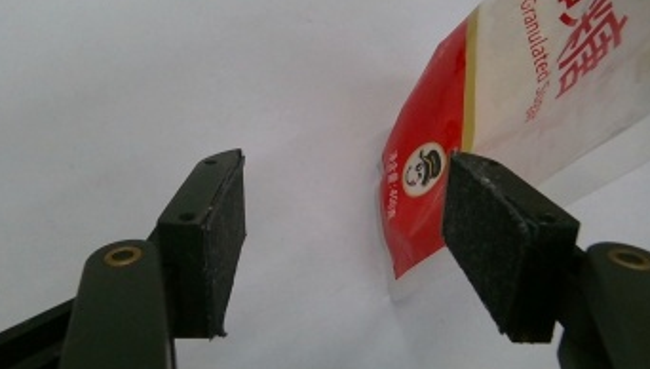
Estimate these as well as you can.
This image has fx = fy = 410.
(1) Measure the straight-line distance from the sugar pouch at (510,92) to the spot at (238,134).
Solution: 113mm
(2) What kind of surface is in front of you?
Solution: A plain white surface
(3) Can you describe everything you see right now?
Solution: My two black gripper jaws are open, one on each side of the lower part of the view. A red and whitish plastic package with red lettering and a small round cartoon logo extends in from the upper right, partly behind the right jaw. The rest of the view is a plain white background.
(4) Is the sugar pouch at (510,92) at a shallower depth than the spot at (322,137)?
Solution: Yes
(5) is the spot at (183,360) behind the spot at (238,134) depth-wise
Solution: No
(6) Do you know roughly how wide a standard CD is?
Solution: A standard CD is about 12 centimetres across.
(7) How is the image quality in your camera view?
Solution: The image is a little soft and slightly dim, but the main shapes are easy to make out.
